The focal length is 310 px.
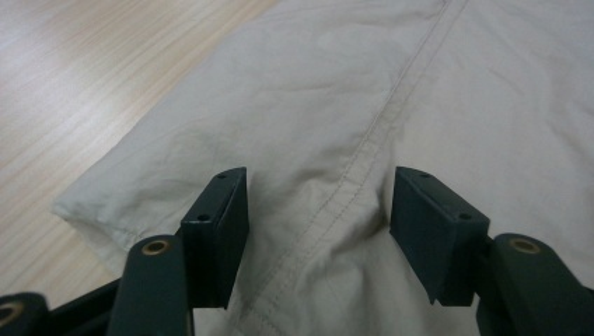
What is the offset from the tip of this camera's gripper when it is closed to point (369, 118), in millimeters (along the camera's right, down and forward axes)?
(26, -32, 37)

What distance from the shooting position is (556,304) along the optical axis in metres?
0.05

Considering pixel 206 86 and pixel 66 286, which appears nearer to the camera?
pixel 66 286

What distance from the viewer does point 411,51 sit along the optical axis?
0.17 metres

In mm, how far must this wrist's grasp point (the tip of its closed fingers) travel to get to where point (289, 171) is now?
22

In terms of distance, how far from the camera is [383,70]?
168mm

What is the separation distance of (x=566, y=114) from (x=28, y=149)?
0.902 ft

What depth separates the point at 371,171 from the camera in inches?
5.13

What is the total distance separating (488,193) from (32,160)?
22.3 centimetres

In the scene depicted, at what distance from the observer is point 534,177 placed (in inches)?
4.62

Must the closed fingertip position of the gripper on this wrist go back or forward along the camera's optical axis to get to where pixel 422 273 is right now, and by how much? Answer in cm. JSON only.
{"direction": "back", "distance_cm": 3.0}

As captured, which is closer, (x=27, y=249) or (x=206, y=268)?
(x=206, y=268)

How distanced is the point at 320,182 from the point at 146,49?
0.503ft

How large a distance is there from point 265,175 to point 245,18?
0.406 ft

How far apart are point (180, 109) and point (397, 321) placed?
14.1 centimetres

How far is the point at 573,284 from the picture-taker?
0.180 feet

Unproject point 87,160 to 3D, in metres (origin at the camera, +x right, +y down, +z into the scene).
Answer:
(-0.110, -0.004, 0.158)

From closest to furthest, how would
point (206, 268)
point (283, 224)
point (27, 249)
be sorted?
point (206, 268) → point (283, 224) → point (27, 249)

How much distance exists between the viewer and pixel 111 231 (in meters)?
0.12

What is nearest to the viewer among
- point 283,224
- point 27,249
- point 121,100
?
point 283,224

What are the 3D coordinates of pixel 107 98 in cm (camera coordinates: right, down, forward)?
(-11.3, -4.2, 18.0)

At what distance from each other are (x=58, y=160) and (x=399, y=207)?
17.4 centimetres

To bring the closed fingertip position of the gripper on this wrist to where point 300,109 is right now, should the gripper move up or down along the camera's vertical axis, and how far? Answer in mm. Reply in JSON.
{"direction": "up", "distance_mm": 38}

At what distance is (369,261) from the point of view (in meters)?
0.10

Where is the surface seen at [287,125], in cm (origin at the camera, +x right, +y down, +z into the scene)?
(-0.4, -2.1, 14.9)

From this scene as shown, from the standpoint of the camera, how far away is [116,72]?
0.19 m
